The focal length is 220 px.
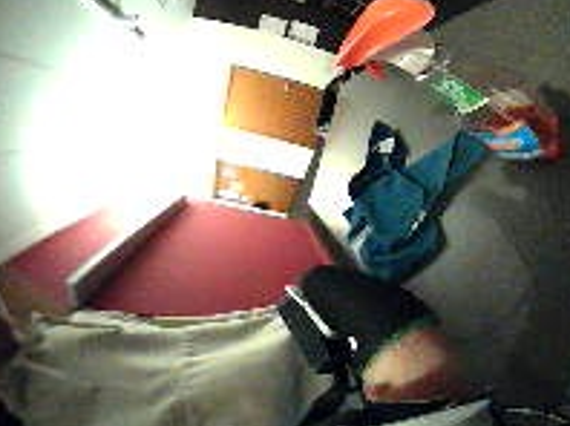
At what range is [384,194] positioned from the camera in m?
0.461

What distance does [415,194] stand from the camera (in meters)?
0.381

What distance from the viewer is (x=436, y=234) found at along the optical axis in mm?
339

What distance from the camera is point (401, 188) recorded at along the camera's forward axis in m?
0.415
